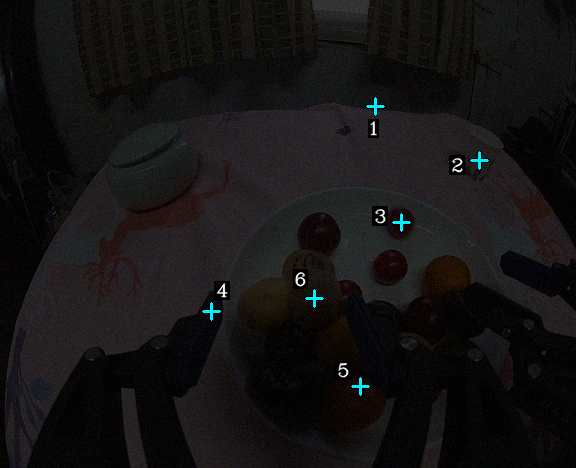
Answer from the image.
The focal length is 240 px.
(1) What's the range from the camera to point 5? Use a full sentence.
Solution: In camera coordinates, point 5 has a depth of 12.2 cm.
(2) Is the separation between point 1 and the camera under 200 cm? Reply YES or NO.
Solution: YES
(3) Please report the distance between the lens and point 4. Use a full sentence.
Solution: The z-distance from the camera to point 4 is 10.1 cm.
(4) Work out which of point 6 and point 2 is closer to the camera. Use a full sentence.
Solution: The nearer to the camera, of point 6 and point 2, is point 6.
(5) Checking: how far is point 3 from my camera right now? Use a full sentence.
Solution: Relative to the camera, point 3 sits at a depth of 22.9 cm.
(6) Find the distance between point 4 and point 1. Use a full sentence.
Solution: A straight line from point 4 to point 1 would be 102.2 cm long.
